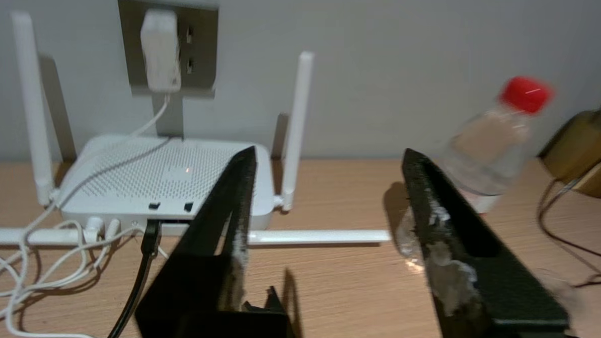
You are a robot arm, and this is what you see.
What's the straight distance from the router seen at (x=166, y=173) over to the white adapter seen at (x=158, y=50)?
13 cm
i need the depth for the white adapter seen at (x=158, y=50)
26 cm
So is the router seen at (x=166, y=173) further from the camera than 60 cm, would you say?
nope
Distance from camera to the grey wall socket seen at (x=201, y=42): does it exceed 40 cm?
nope
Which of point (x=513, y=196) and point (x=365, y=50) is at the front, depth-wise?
point (x=365, y=50)
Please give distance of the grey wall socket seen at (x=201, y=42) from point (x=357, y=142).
27 cm
